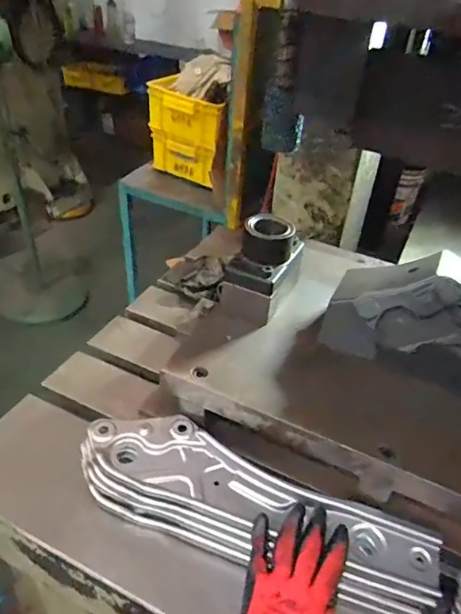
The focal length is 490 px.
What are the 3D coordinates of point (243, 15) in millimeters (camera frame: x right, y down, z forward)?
(29, -646, 1112)

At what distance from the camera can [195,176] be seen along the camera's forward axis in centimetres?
164.7

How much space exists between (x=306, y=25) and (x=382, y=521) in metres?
0.875

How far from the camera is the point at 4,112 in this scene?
77.20 inches

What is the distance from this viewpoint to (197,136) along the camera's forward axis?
61.66 inches

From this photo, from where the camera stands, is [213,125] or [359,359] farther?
[213,125]

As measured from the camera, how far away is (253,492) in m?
0.588

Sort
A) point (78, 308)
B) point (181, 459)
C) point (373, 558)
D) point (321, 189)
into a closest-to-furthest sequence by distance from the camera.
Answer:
point (373, 558), point (181, 459), point (321, 189), point (78, 308)

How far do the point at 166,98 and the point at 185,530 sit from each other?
1.311 m

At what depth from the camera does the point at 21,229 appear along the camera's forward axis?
246.2 centimetres

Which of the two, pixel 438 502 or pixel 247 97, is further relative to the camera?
pixel 247 97

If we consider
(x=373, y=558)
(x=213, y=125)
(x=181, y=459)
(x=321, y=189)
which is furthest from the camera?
(x=213, y=125)

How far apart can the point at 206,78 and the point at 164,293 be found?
0.817 m

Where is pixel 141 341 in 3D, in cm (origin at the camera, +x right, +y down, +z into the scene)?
(-15.6, 6.0, 86.7)

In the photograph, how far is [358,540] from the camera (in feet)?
1.879

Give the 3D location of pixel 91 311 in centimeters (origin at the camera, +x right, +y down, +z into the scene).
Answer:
(-66.8, 2.4, 237.8)

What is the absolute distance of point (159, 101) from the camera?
155.6cm

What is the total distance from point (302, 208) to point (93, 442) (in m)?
0.682

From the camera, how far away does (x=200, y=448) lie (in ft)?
2.050

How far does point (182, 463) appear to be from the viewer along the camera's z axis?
612 mm

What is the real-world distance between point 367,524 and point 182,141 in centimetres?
133.0

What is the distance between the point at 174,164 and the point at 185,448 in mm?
1231

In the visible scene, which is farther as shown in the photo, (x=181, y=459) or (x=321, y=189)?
(x=321, y=189)
